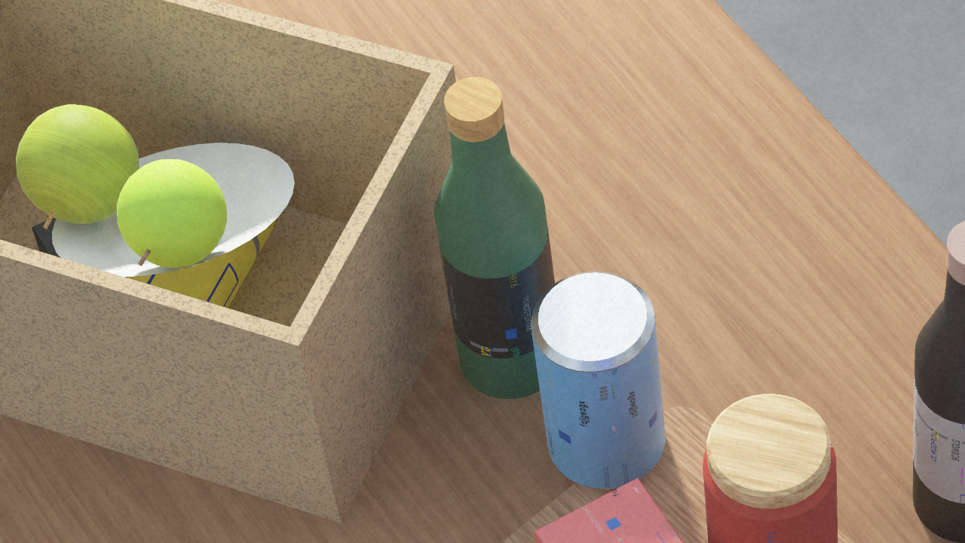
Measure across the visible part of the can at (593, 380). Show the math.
Actual size ≈ 6.5 cm
Edges: (539, 385), (659, 374)
Size in pixels = √((659 - 539)² + (385 - 374)²) = 121 px
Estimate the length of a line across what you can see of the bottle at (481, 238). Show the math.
Actual size ≈ 5.9 cm
Edges: (439, 246), (547, 228)
Size in pixels = √((547 - 439)² + (246 - 228)²) = 109 px
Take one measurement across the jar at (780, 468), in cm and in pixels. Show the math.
Actual size ≈ 6.8 cm
Edges: (703, 468), (836, 468)
Size in pixels = 836 - 703 = 133 px
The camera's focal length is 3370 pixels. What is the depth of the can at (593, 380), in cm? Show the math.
Distance = focal length × actual size / size in pixels = 3370 × 6.5 / 121 = 181.0 cm
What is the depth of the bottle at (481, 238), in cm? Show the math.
Distance = focal length × actual size / size in pixels = 3370 × 5.9 / 109 = 182.4 cm
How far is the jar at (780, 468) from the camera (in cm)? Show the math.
Distance = focal length × actual size / size in pixels = 3370 × 6.8 / 133 = 172.3 cm
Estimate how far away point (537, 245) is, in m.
1.821
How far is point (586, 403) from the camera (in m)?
1.800
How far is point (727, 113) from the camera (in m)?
2.024
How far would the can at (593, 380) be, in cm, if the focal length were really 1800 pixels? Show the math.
Distance = focal length × actual size / size in pixels = 1800 × 6.5 / 121 = 96.7 cm
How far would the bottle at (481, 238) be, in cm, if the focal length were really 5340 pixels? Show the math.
Distance = focal length × actual size / size in pixels = 5340 × 5.9 / 109 = 289.0 cm
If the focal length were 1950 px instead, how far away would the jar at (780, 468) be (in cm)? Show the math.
Distance = focal length × actual size / size in pixels = 1950 × 6.8 / 133 = 99.7 cm
